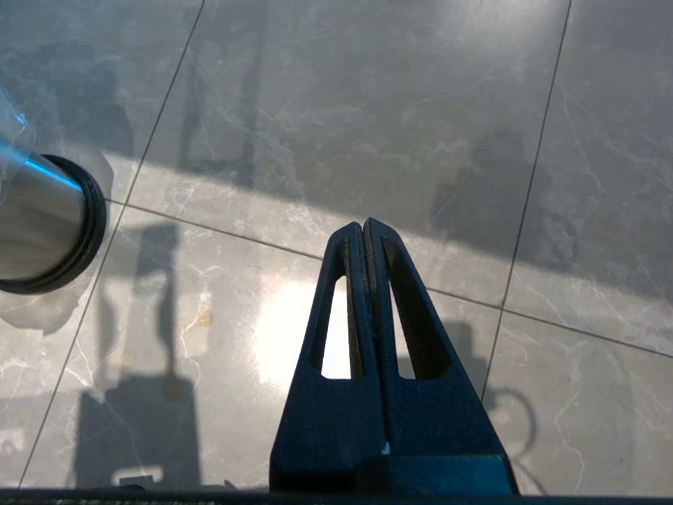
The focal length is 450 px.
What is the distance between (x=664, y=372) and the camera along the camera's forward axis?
1.956 ft

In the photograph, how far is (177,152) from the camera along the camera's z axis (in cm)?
70.2

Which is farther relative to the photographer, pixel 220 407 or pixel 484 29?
pixel 484 29

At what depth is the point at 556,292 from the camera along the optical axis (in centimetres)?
62.1

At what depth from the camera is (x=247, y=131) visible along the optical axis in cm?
70.2

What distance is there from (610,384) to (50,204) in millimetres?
787

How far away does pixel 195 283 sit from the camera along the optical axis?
66.3 cm

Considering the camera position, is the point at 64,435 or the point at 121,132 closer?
the point at 64,435

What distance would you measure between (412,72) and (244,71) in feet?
0.879

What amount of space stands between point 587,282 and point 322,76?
496mm

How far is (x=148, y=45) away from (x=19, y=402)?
595mm

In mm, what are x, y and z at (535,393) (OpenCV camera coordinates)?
(265, 188, 598)

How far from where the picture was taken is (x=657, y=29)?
688 mm

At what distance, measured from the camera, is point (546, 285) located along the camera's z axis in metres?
0.623

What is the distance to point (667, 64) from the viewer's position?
0.676m

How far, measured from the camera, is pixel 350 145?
68.7 centimetres

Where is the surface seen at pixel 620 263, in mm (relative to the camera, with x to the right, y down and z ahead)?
(394, 16, 624)

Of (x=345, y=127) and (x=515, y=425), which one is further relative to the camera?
(x=345, y=127)

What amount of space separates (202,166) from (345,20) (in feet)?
1.088

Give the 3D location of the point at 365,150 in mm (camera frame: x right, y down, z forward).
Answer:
(44, -154, 684)

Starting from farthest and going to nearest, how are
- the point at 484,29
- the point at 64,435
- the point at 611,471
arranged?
the point at 484,29, the point at 64,435, the point at 611,471

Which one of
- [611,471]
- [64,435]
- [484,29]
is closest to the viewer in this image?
[611,471]

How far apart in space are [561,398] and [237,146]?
587mm
